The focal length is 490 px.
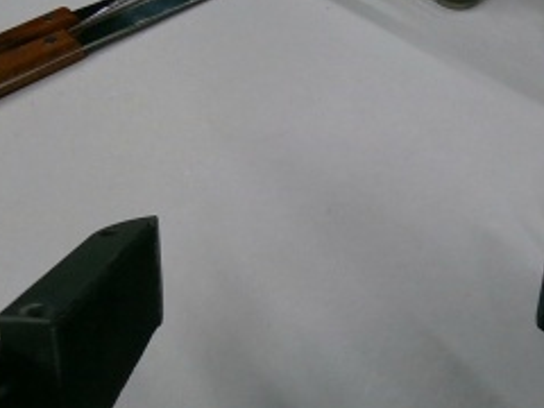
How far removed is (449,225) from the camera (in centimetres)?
14.3

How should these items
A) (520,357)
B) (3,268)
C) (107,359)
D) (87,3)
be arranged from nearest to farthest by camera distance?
(107,359) < (520,357) < (3,268) < (87,3)

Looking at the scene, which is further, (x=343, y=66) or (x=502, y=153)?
(x=343, y=66)

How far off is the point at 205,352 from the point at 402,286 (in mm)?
56

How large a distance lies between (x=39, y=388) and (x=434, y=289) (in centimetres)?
10.1

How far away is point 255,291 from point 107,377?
0.068 metres

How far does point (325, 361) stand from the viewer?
124 mm

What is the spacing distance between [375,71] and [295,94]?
0.107 feet

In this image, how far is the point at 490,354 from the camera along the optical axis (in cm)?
11.9

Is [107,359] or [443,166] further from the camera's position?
[443,166]

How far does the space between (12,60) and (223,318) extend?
0.146 m

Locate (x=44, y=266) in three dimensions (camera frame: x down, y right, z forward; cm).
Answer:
(1.9, -6.9, 15.3)

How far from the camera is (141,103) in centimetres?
19.5

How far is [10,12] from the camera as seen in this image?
251mm

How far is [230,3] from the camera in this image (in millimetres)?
233

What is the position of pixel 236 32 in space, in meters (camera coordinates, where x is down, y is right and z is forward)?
(-0.075, -0.015, 0.217)

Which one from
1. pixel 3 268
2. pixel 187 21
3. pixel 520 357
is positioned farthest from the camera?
pixel 187 21

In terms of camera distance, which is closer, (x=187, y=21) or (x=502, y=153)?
(x=502, y=153)

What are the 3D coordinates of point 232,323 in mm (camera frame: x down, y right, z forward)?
(32, -10, 133)

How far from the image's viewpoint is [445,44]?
0.640 ft

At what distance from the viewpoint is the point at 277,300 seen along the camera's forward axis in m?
0.136

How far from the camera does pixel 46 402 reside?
62 mm
